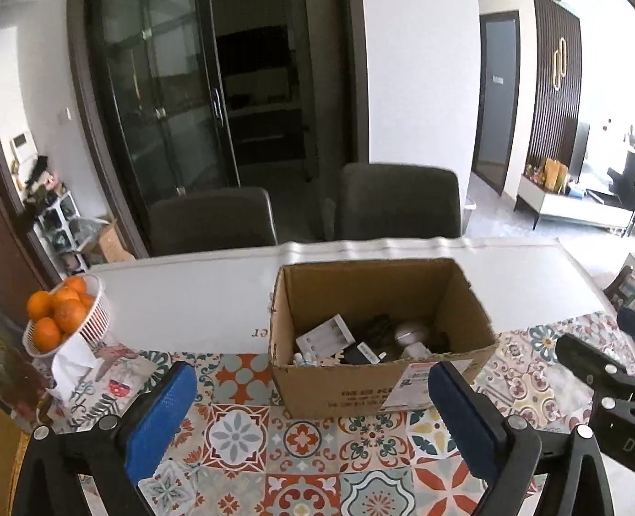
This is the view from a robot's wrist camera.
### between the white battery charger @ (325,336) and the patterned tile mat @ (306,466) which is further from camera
The white battery charger

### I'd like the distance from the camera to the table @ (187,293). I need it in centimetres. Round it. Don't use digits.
Fifty-six centimetres

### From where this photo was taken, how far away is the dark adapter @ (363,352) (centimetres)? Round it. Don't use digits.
Thirty-eight centimetres

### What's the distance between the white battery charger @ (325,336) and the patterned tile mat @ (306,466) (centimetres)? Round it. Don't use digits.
Nineteen centimetres

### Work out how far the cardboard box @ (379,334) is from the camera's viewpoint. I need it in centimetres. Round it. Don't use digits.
Forty centimetres

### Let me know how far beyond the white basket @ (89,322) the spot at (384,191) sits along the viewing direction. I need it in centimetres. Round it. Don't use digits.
Thirty-seven centimetres

